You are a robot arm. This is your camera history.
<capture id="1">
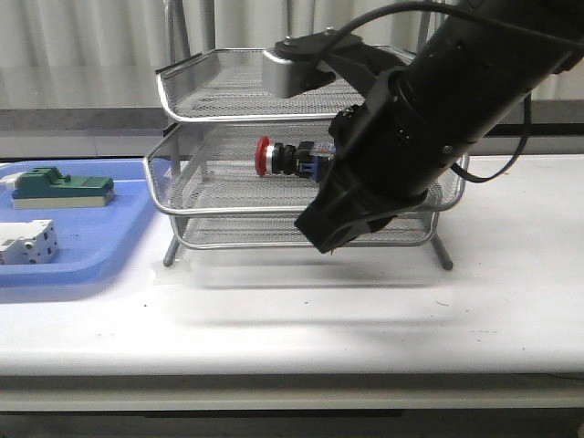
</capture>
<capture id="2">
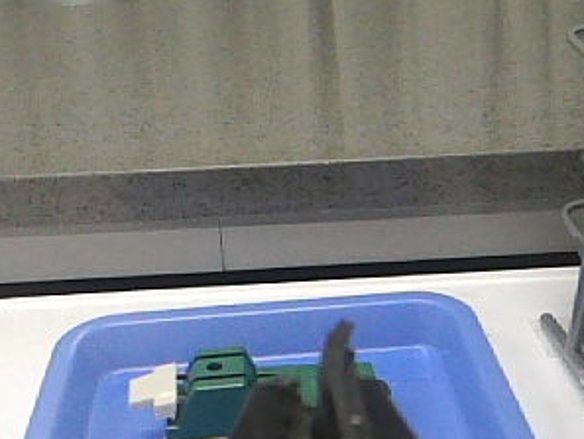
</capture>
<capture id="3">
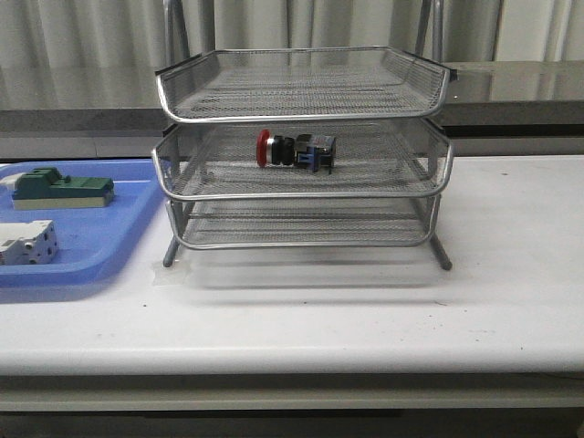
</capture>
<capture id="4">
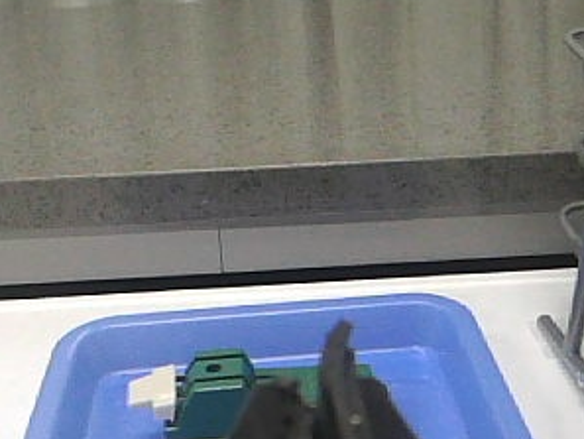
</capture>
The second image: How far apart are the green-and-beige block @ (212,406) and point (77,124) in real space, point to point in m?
0.36m
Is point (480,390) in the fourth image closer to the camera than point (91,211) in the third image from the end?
Yes
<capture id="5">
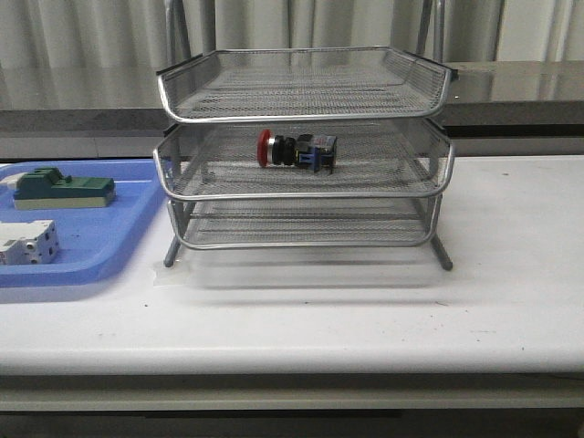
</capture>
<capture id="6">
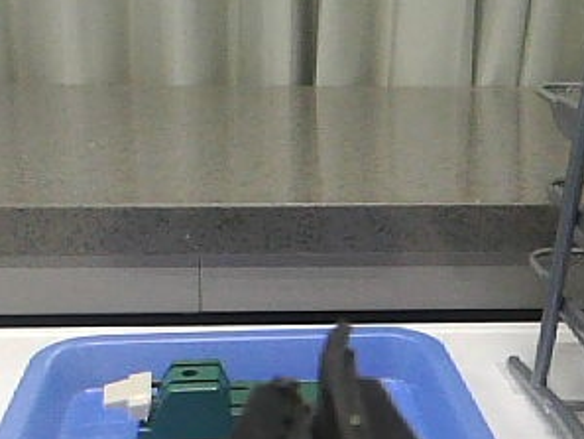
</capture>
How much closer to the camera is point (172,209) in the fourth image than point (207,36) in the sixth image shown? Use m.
0.64m
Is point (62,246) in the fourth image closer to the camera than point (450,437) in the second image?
No
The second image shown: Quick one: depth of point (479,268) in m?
0.73m
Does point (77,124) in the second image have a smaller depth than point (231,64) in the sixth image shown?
Yes
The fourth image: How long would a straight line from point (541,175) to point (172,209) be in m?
0.27m
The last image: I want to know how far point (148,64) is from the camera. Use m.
1.35m
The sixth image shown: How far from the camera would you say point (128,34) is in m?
1.36m
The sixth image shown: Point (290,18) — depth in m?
1.32m
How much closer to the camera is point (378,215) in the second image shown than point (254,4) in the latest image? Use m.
0.63m
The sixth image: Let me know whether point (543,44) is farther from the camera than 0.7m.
Yes
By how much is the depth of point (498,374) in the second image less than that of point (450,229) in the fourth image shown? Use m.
0.17m
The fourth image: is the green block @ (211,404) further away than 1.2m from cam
No
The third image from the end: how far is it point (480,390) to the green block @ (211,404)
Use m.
0.15m
